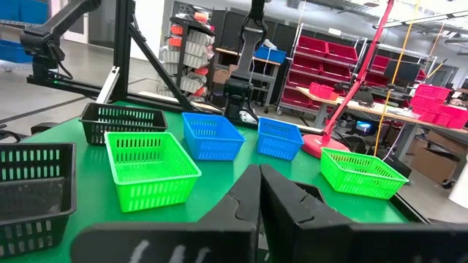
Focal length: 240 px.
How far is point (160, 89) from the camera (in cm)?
283.6
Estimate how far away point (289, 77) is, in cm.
415.3
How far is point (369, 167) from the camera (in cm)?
56.7
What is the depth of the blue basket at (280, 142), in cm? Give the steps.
Real size ≈ 10.3 cm
Edge pixels: (259, 134), (301, 145)
Size in pixels = √((301 − 259)² + (145 − 134)²) = 43 px
Distance = focal length × real size ÷ size in pixels = 240 × 10.3 ÷ 43 = 57.5 cm
